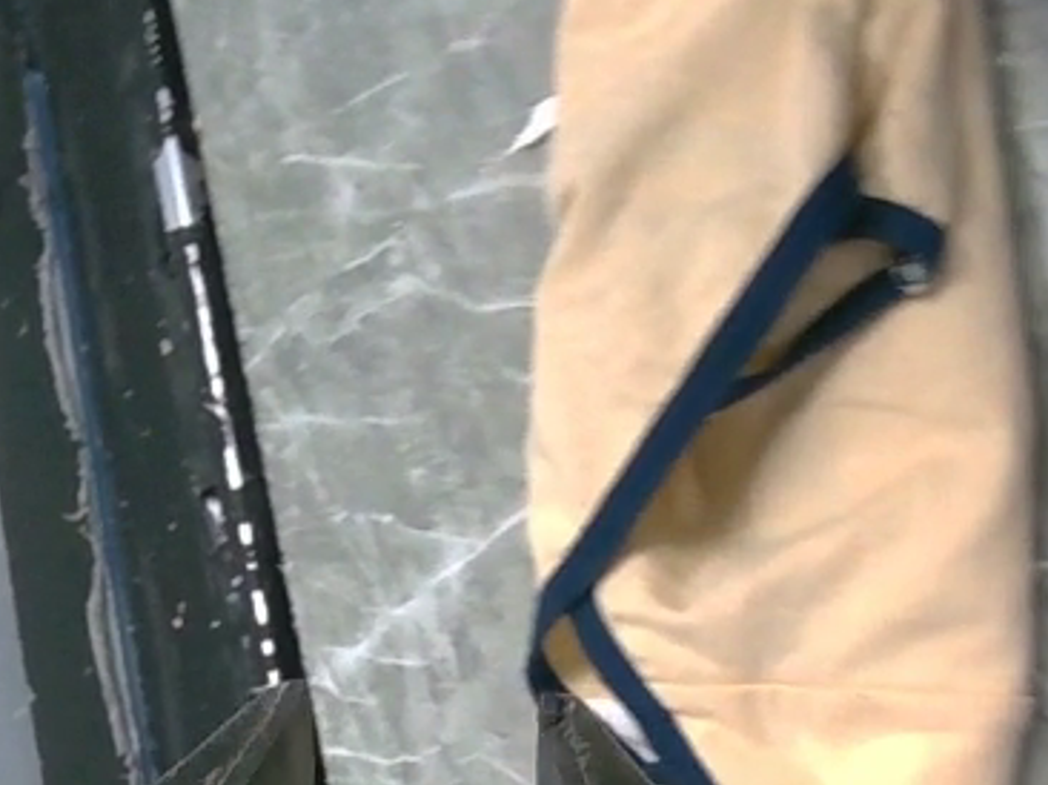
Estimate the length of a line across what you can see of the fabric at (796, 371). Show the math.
Actual size ≈ 8.9 cm
Endpoints: (534, 371), (1026, 371)
Apparent size = 1026 − 534 = 492 px
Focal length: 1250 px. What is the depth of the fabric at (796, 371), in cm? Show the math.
Distance from the camera = focal length × actual size / apparent size = 1250 × 8.9 / 492 = 22.6 cm
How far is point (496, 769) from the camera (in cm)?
28.6
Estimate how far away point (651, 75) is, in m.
0.239
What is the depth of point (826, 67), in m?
0.215
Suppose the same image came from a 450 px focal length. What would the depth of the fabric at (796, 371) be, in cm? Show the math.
Distance from the camera = focal length × actual size / apparent size = 450 × 8.9 / 492 = 8.1 cm
